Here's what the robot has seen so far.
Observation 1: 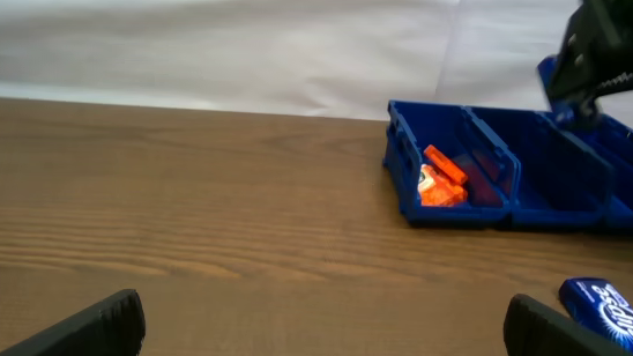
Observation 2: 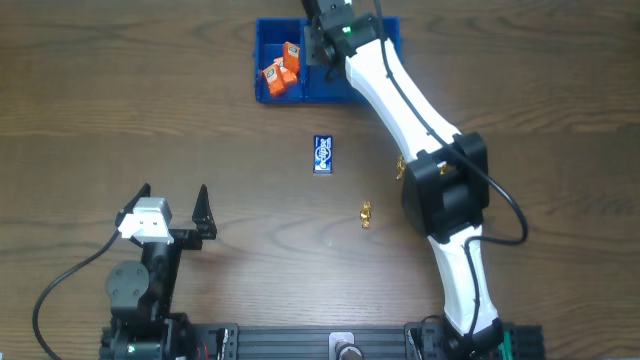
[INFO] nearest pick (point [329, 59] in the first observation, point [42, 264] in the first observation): Point [42, 264] in the first observation
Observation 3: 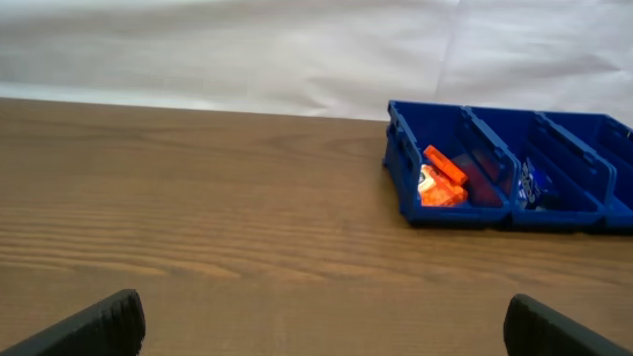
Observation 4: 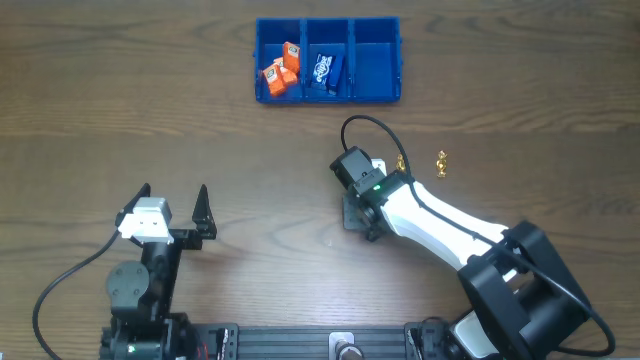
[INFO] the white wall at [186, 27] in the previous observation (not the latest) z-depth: 53.8 cm
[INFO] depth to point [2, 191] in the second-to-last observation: 39.2 cm
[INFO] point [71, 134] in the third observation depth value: 50.6 cm
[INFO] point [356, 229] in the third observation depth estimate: 38.6 cm
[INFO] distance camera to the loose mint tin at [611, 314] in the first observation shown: 27.9 cm
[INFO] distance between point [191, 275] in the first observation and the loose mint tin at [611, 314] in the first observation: 33.0 cm
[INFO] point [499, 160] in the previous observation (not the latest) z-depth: 37.7 cm
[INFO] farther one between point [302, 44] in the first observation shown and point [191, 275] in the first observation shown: Point [302, 44] in the first observation shown
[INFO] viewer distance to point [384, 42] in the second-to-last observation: 54.4 cm
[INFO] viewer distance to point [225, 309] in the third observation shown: 29.1 cm
